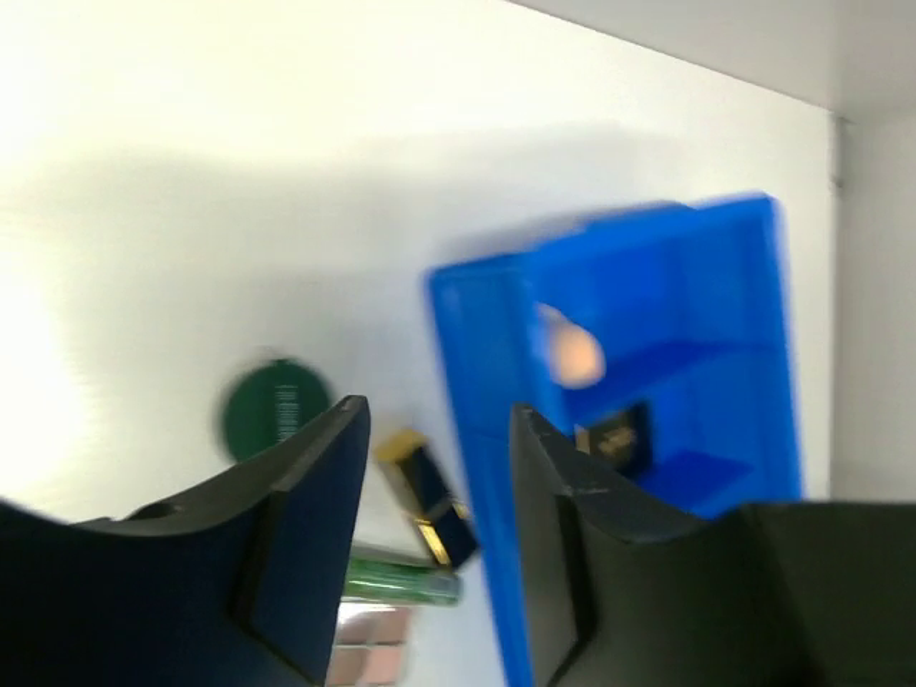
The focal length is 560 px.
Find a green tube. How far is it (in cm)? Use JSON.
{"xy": [374, 580], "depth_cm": 26.6}
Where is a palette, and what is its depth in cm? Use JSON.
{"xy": [369, 643], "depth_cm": 27.5}
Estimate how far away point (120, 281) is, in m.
0.213
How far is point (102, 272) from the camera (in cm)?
21.0
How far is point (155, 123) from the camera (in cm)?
21.6
